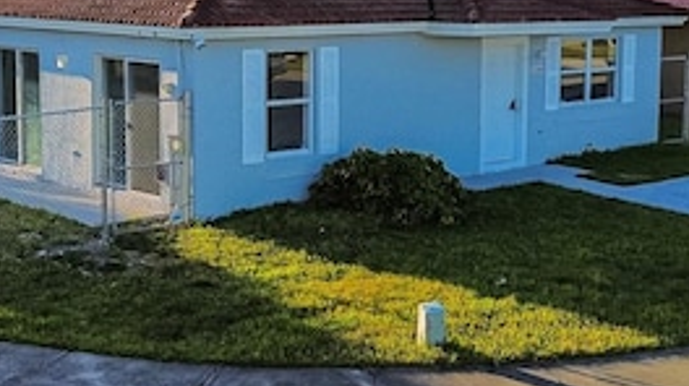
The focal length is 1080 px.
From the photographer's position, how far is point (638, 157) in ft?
61.0

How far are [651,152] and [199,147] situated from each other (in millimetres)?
9203

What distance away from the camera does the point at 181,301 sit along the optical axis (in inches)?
408

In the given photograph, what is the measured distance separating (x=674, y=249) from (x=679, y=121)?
1165cm

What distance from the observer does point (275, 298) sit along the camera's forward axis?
10.5m

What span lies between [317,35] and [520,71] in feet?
14.5

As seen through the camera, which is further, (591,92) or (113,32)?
(591,92)

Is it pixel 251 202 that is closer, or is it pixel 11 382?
pixel 11 382

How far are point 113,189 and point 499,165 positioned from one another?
6.22m

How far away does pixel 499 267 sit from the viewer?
11.7 m

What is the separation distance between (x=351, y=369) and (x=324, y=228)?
468cm

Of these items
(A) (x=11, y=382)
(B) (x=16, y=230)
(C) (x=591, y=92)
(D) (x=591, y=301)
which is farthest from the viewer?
(C) (x=591, y=92)

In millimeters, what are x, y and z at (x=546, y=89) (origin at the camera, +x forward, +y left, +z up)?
(17940, -3398, 1734)

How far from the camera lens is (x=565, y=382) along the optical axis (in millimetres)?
8487

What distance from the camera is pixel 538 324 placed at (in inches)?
381

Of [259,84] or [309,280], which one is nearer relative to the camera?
[309,280]

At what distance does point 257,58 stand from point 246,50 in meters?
0.20

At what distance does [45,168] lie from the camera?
632 inches

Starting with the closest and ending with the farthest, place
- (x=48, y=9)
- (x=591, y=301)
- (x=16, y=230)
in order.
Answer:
(x=591, y=301) < (x=16, y=230) < (x=48, y=9)

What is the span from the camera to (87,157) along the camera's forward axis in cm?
1523

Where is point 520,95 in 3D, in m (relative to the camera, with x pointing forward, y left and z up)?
(17.52, -2.89, 1.61)

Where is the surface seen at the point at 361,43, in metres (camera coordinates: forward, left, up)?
(15.08, -0.24, 2.12)

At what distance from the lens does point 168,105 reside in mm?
13686
